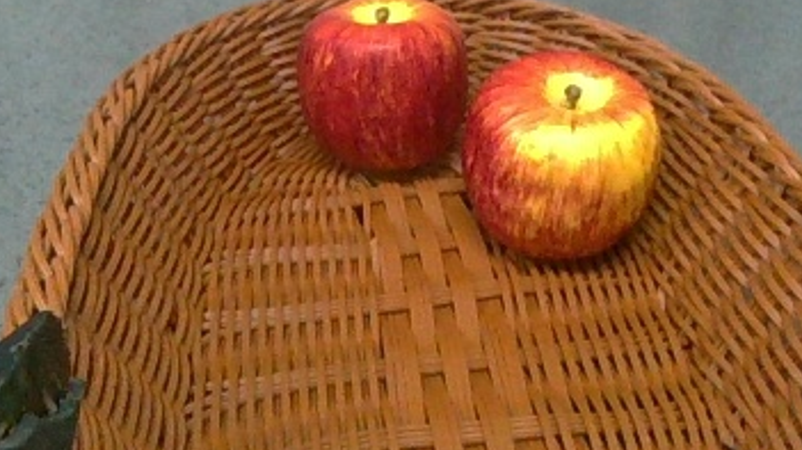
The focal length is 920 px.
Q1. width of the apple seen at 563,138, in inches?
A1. 2.7 inches

